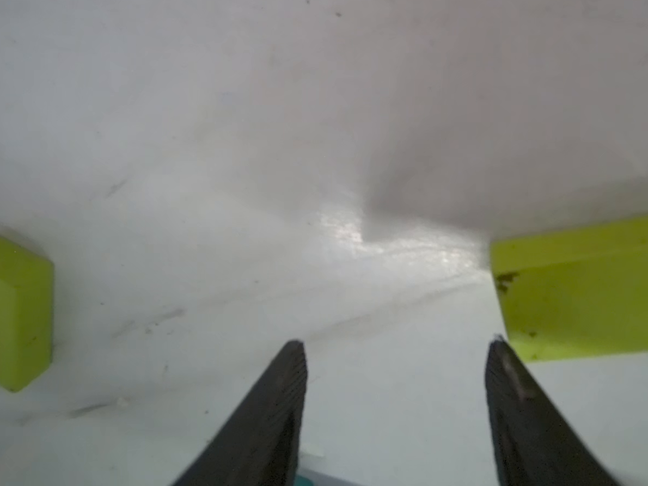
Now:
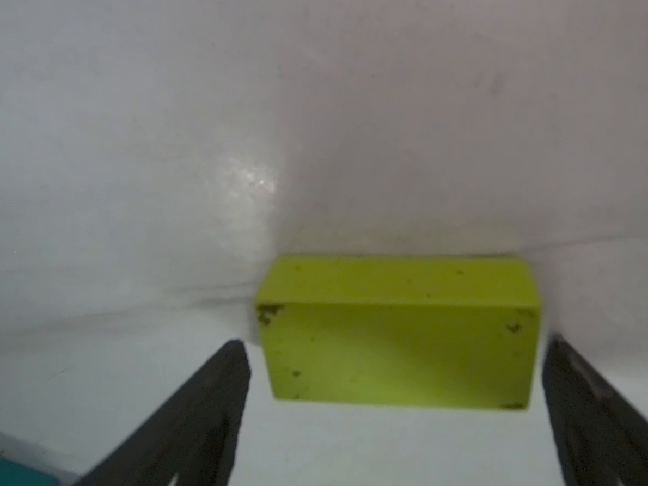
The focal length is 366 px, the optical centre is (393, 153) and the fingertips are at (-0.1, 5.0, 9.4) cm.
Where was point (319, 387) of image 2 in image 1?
[554, 344]
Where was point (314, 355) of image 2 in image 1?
[547, 314]
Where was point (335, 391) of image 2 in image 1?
[569, 346]
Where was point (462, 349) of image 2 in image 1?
out of view
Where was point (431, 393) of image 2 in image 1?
out of view
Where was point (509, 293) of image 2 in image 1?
out of view
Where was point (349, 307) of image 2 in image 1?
[571, 263]
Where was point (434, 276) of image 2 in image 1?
[637, 230]
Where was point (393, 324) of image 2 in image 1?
[614, 272]
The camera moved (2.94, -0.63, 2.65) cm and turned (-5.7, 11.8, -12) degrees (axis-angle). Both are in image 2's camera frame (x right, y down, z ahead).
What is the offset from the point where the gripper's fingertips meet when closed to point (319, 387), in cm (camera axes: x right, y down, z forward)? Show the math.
Same point in image 1: (554, 344)
Lens distortion: small
Corrected for the turn = (554, 344) rotated by (5.7, -11.8, 12) degrees = (431, 310)
Disparity in x = 431 − 319 = 112 px
Pixels from centre = 431 − 393 = 38 px
Depth = (focal length × move right − pixels from centre × move ahead) ÷ disparity = (366 × 2.94 − 38 × 2.65) ÷ 112 = (1076.04 − 100.7) ÷ 112 = 975.34 ÷ 112 = 8.7 cm
Right of the camera ≈ -1.8 cm
Down from the camera ≈ 5.2 cm
From the fingertips = (right, down, depth) − fingertips = (-1.8, 5.2, 8.7) − (-0.1, 5.0, 9.4) = (-1.7, 0.2, -0.7) cm
If I closed now, would that point be between the fingertips? yes
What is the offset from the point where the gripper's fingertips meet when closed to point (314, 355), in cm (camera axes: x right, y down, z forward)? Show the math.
Same point in image 1: (547, 314)
Lens distortion: small
Corrected for the turn = (547, 314) rotated by (5.7, -11.8, 12) degrees = (431, 284)
Disparity in x = 431 − 314 = 117 px
Pixels from centre = 431 − 393 = 38 px
Depth = (focal length × move right − pixels from centre × move ahead) ÷ disparity = (366 × 2.94 − 38 × 2.65) ÷ 117 = (1076.04 − 100.7) ÷ 117 = 975.34 ÷ 117 = 8.3 cm
Right of the camera ≈ -1.8 cm
Down from the camera ≈ 4.3 cm
From the fingertips = (right, down, depth) − fingertips = (-1.8, 4.3, 8.3) − (-0.1, 5.0, 9.4) = (-1.7, -0.7, -1.1) cm
If I closed now, would that point be between the fingertips? maybe
